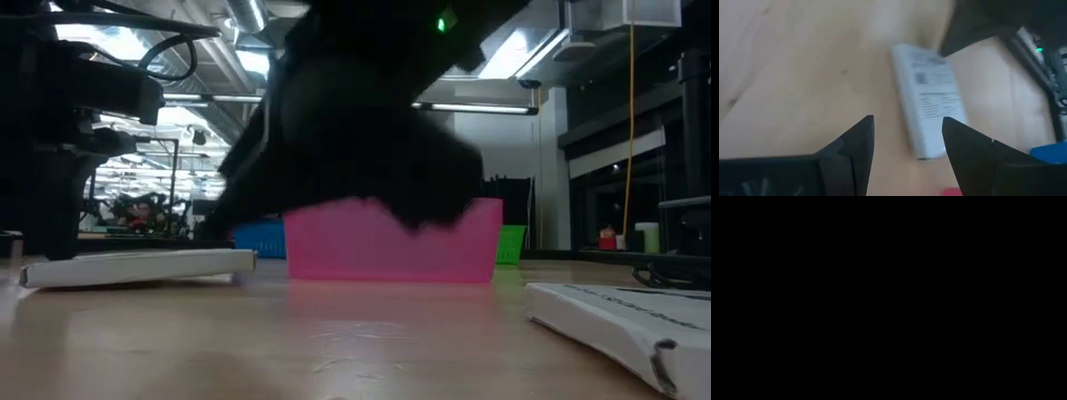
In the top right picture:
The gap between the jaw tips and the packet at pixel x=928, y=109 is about 2.8 inches.
